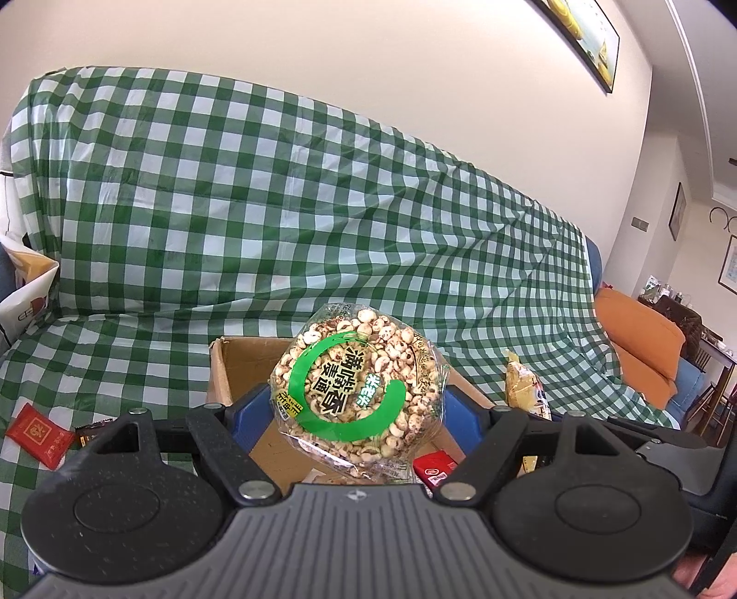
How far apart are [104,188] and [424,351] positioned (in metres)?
0.489

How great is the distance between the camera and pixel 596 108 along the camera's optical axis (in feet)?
3.553

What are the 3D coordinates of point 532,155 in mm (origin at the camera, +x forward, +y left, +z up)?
(1015, -615, 539)

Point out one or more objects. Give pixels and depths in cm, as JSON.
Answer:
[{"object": "puffed-grain pack", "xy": [359, 383], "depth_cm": 14.1}]

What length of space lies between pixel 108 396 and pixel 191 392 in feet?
0.382

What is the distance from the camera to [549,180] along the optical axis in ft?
3.621

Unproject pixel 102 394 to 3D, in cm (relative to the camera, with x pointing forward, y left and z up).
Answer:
(32.5, 31.5, -10.6)

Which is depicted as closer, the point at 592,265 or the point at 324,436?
the point at 324,436

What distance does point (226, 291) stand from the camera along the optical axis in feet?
1.712

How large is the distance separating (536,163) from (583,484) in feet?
4.207

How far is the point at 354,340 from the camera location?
15.3 cm

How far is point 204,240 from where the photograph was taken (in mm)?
485

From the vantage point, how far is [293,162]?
544 millimetres

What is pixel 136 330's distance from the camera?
465mm

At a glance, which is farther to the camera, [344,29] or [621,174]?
[621,174]

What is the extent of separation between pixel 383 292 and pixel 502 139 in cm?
69.0

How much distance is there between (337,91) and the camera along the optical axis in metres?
0.670

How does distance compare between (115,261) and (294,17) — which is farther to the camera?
(294,17)
